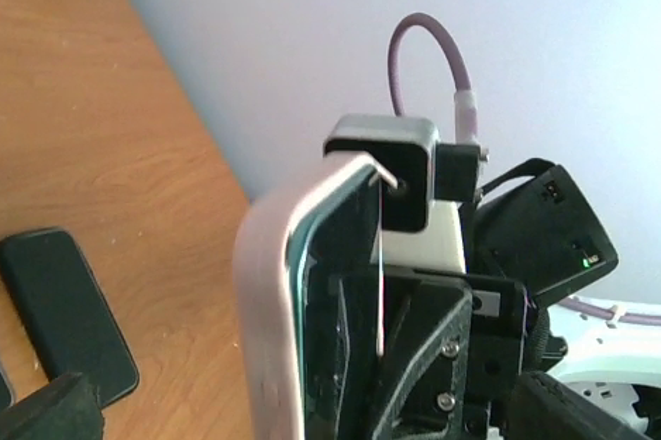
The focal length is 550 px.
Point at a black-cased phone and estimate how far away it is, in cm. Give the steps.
Location: (61, 302)
Edge pixels: (25, 233), (108, 403)
Size in the image = sqrt((108 - 25)^2 + (403 - 233)^2) = 189 px
Real size: about 14.9 cm
Distance from the camera = focal length * real size / size in the image = 550 * 14.9 / 189 = 43.4 cm
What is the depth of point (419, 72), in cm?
76.9
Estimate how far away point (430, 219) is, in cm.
22.8
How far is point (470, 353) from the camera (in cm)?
22.6
